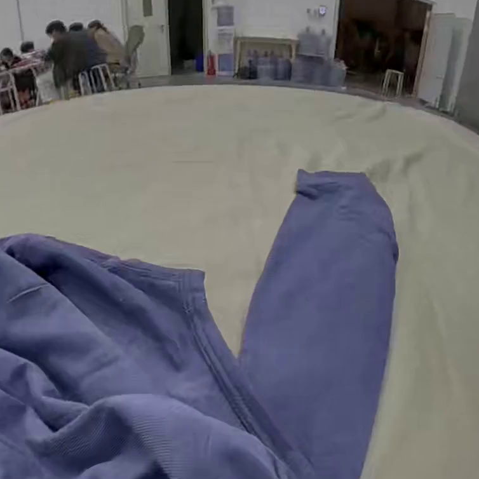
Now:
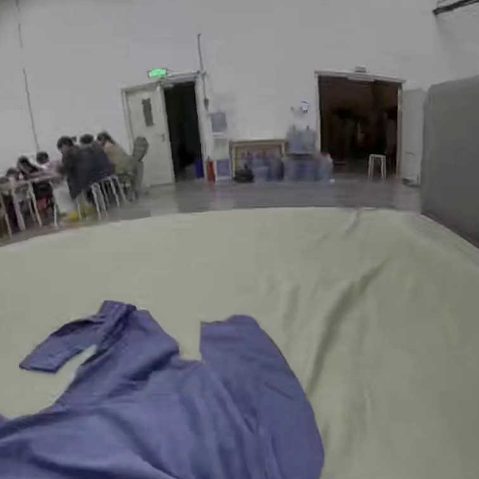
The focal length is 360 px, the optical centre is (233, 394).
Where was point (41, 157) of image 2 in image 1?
[26, 47]
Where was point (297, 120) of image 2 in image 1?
[312, 23]
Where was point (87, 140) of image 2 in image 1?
[77, 27]
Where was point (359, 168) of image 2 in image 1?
[373, 81]
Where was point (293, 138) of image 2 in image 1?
[306, 40]
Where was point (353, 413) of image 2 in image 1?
[418, 328]
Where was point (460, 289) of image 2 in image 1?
out of view
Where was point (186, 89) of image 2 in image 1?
out of view
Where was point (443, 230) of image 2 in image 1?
out of view
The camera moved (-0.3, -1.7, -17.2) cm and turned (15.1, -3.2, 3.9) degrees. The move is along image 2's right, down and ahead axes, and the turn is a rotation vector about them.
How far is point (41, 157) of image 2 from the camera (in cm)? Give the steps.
Same point in image 1: (26, 47)
Lens distortion: too large to triangulate
Depth ≈ 476.6 cm
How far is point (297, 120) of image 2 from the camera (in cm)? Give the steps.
Same point in image 1: (312, 23)
Lens distortion: too large to triangulate
Depth ≈ 530.4 cm
